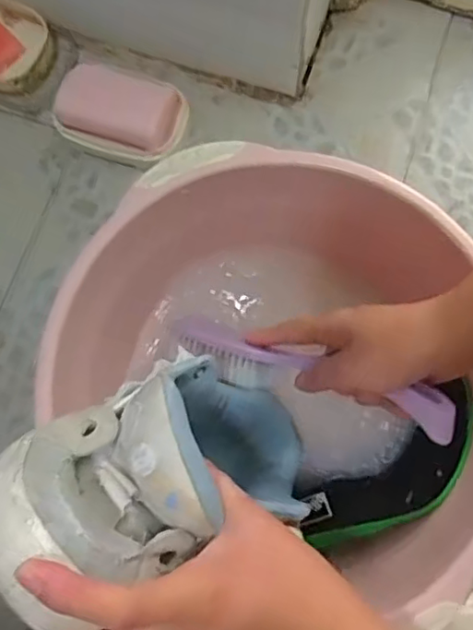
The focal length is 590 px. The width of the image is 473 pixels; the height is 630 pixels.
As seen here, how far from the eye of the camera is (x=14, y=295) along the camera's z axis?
20.90 inches

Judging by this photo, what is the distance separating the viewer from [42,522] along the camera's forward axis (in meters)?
0.246

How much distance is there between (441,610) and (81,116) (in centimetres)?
47.2

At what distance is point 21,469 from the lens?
0.265 meters

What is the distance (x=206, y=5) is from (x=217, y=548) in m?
0.414

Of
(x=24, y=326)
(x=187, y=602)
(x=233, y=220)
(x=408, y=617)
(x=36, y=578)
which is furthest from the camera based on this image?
(x=24, y=326)

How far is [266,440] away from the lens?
0.435 meters

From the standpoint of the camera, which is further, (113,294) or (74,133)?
(74,133)

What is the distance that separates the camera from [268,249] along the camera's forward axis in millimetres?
492

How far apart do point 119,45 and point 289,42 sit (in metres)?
0.186

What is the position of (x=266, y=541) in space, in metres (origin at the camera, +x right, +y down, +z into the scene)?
(0.015, 0.111, 0.293)

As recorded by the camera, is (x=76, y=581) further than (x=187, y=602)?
No

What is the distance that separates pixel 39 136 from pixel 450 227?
15.47 inches

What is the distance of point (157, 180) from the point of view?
1.336 ft

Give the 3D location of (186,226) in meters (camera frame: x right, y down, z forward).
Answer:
(-0.037, -0.067, 0.447)

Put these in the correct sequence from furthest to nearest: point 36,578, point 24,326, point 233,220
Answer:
point 24,326 → point 233,220 → point 36,578

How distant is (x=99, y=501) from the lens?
304 millimetres

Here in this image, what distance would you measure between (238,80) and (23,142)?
21.4 cm

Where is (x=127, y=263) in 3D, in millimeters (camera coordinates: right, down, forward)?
(-77, -37, 424)

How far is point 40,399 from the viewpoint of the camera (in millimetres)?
378

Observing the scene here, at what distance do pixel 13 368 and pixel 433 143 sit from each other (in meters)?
0.436

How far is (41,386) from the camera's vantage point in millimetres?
382

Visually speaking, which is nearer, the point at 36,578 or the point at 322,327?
the point at 36,578
